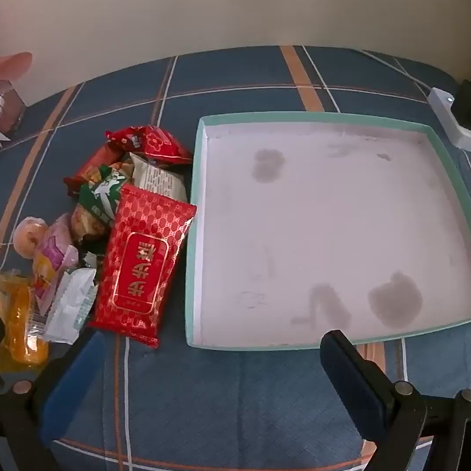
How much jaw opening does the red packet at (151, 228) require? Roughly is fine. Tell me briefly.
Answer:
About 5 centimetres, judging by the image.
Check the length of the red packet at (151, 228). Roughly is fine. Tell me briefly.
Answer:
Maybe 11 centimetres.
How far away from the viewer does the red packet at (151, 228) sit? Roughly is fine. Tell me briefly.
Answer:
20 centimetres or so.
